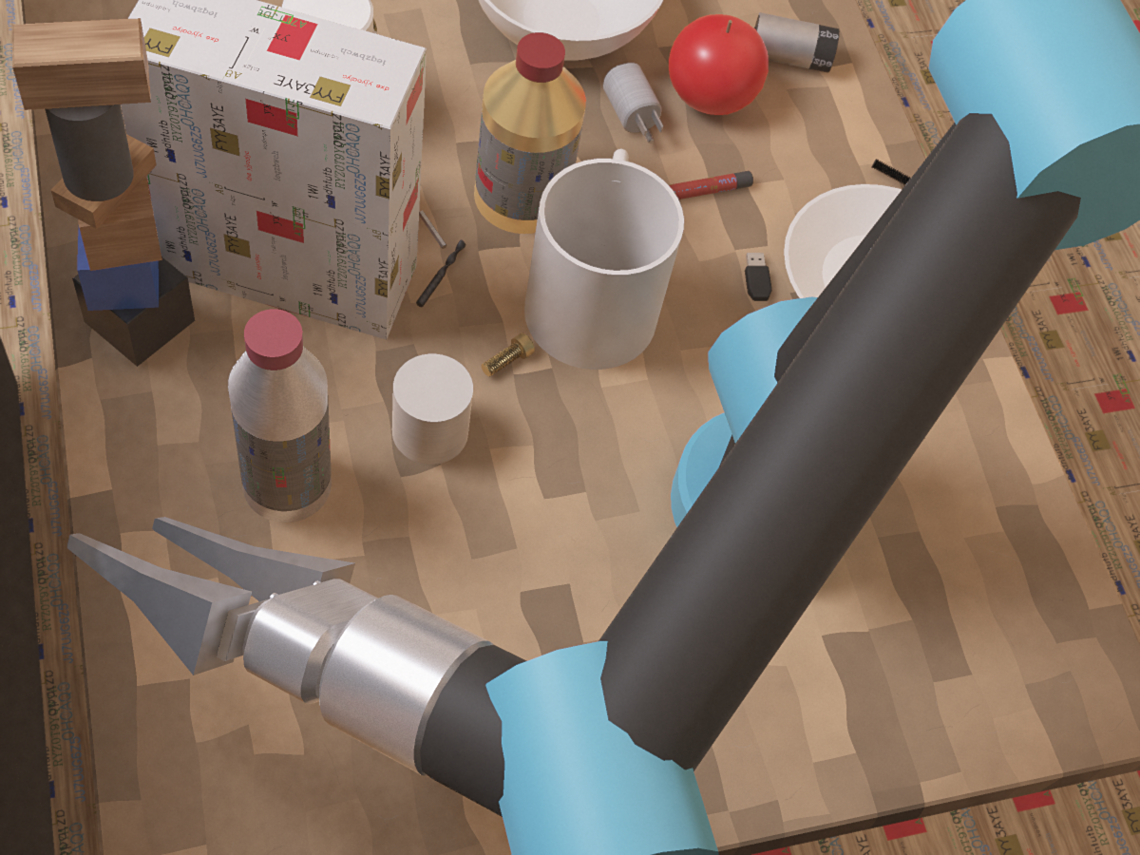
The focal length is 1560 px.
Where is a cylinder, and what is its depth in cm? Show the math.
Position in the image: (92, 150)
Endpoints: (58, 158), (127, 144)
Size in the image = sqrt((127 - 58)^2 + (158 - 144)^2) = 70 px
Real size ≈ 3.7 cm
Depth = focal length * real size / size in the image = 1560 * 3.7 / 70 = 82.5 cm
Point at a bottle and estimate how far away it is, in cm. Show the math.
Position in the image: (280, 420)
Endpoints: (232, 418), (328, 413)
Size in the image = sqrt((328 - 232)^2 + (418 - 413)^2) = 96 px
Real size ≈ 5.2 cm
Depth = focal length * real size / size in the image = 1560 * 5.2 / 96 = 84.5 cm
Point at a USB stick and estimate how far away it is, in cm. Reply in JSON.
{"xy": [757, 277], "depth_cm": 106.7}
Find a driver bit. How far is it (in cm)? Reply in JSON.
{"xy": [432, 229], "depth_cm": 106.2}
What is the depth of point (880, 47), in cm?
222.3
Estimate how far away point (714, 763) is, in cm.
89.7
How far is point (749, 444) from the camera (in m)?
0.672
